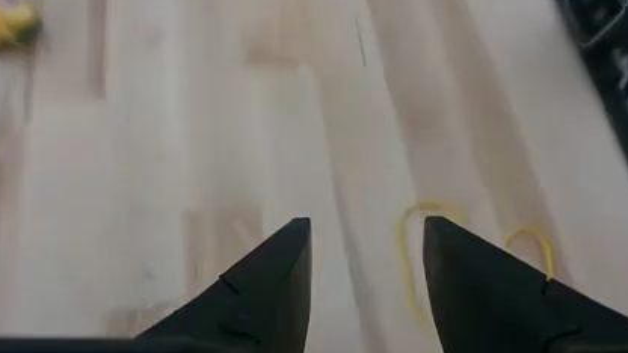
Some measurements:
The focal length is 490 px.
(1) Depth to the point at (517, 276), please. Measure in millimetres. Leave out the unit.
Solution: 76
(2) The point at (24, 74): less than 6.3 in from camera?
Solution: No
